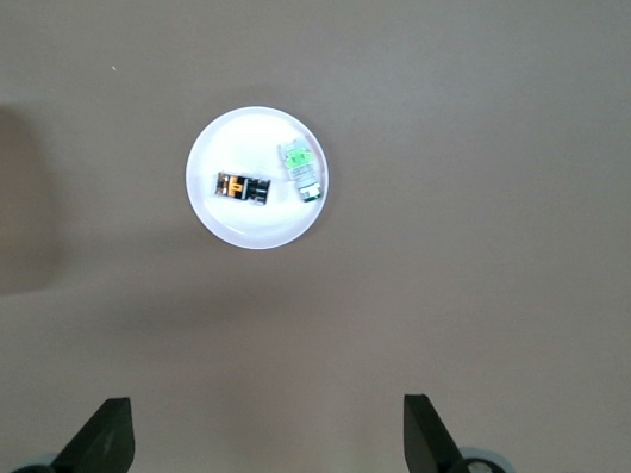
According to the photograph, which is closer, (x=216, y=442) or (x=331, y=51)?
(x=331, y=51)

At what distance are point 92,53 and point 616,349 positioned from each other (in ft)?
2.710

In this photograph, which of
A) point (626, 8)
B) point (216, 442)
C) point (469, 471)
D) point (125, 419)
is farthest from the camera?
point (216, 442)

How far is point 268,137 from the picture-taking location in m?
0.597

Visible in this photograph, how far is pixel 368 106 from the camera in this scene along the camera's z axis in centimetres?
60.0

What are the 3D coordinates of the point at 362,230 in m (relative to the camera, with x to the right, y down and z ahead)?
(0.063, -0.008, 0.631)

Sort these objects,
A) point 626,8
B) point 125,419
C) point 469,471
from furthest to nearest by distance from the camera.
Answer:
point 626,8 > point 125,419 > point 469,471

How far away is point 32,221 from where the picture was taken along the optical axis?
24.36 inches

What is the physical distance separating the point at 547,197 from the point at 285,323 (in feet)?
1.299

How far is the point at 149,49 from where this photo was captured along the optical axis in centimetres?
58.1

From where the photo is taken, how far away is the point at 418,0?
1.897ft

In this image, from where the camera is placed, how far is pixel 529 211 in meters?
0.630

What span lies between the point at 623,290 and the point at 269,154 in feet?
1.720

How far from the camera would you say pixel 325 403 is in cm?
67.7

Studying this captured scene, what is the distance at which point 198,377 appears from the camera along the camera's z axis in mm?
666

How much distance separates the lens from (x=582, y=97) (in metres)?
0.604

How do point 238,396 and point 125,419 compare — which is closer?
point 125,419

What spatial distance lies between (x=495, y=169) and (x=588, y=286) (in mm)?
214

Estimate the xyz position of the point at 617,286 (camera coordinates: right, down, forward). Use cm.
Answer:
(41.9, 7.0, 65.2)

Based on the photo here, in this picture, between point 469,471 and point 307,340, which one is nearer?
point 469,471

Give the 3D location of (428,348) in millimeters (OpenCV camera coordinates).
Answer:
(160, 160, 664)

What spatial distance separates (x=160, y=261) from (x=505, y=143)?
492mm

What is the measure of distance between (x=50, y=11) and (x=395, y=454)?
77.8 centimetres
